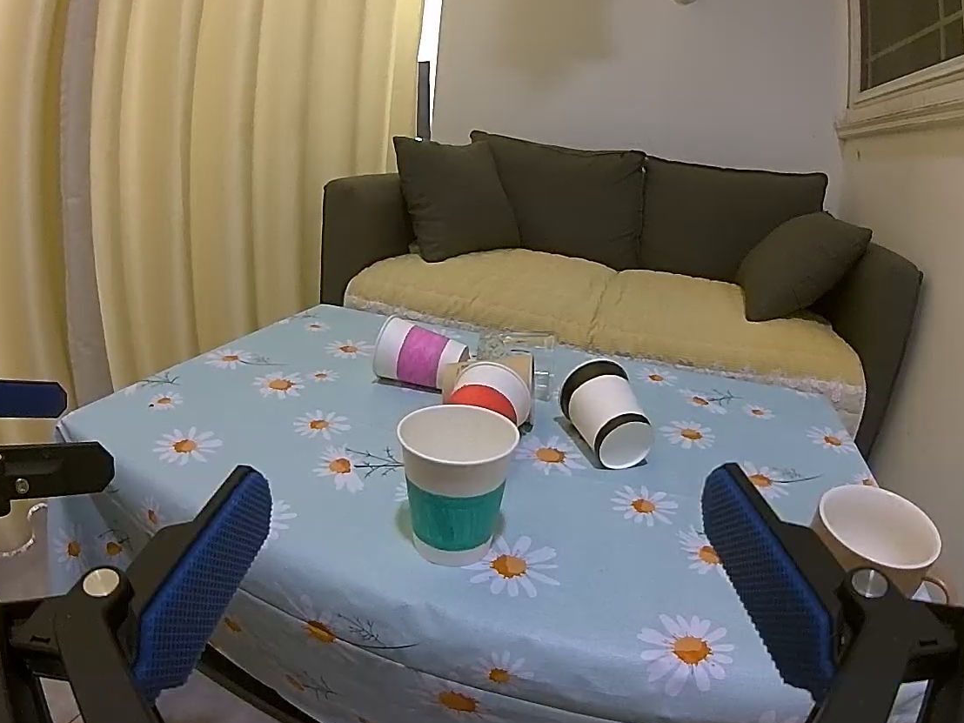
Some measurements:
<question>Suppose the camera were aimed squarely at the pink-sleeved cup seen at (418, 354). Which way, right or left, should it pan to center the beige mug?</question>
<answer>right</answer>
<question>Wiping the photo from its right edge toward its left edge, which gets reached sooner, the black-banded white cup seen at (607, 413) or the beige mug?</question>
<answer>the beige mug</answer>
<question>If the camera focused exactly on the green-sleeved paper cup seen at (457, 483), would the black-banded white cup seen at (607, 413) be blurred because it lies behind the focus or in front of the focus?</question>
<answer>behind the focus</answer>
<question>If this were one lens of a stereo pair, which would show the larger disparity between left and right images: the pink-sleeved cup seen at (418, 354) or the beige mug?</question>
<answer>the beige mug</answer>
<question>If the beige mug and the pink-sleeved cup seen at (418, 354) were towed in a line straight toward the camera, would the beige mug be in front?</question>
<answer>yes</answer>
